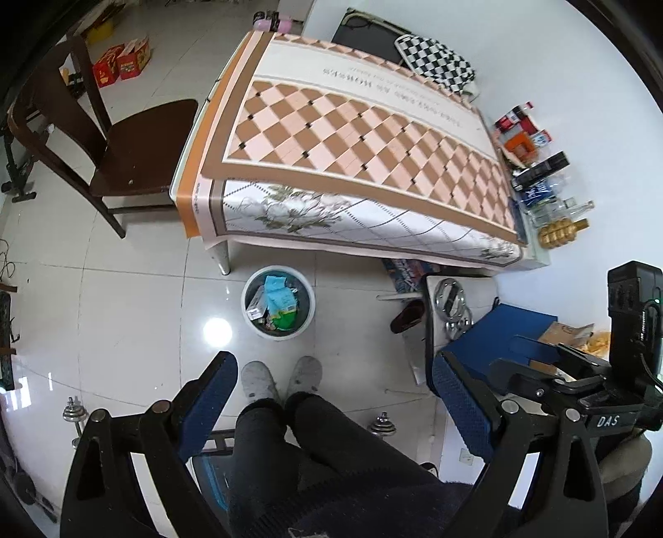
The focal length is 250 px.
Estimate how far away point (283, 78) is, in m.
0.46
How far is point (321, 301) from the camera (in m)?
1.16
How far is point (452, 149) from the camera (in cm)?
60.0
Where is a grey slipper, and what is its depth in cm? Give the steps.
Pixel: (307, 374)
Endpoints: (291, 374), (319, 383)
Size in pixels = sqrt((319 - 291)**2 + (383 - 374)**2) = 29 px
Physical size ~ 12.2 cm
Depth = focal length * physical size / size in pixels = 250 * 12.2 / 29 = 105.2 cm
